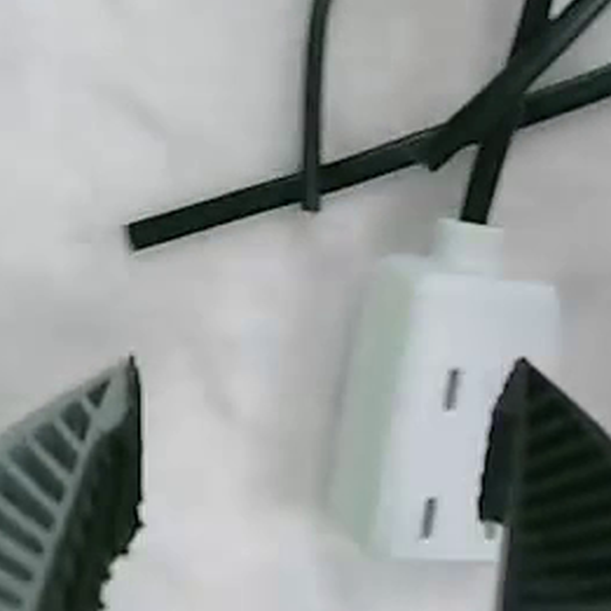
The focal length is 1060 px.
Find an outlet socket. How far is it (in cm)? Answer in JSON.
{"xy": [429, 429], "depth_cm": 17.5}
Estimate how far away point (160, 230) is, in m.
0.18
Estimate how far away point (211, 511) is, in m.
0.19
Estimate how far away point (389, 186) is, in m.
0.17
